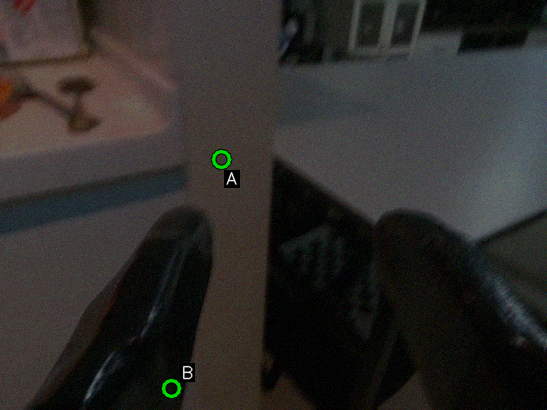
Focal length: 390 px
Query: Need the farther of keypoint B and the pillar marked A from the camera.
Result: pillar marked A
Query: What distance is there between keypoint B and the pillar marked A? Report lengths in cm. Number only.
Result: 31.5
